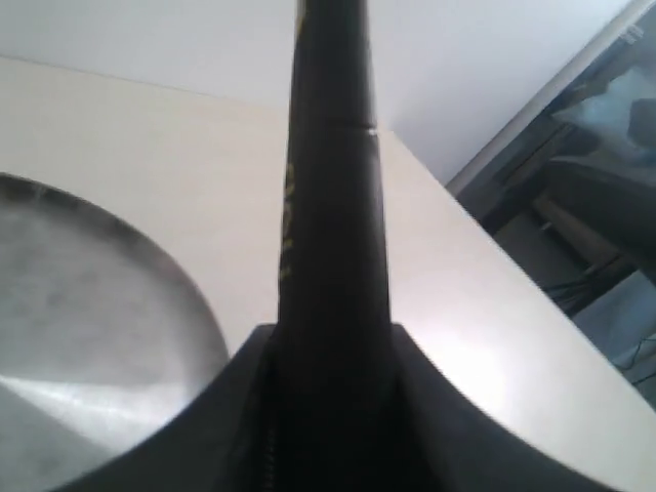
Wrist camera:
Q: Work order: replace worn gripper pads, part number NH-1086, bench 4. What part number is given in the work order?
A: NH-1086
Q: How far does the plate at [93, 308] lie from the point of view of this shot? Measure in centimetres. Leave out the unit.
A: 32.5
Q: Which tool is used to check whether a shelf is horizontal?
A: A spirit level
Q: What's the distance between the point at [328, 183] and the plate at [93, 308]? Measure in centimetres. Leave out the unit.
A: 27.4
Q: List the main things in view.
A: Black upright object, round grey dish, table, wall, dark clutter
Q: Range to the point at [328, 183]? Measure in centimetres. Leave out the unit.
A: 10.3
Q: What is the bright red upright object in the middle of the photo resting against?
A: The upright object is black, not red.
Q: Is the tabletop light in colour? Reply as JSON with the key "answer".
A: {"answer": "yes"}
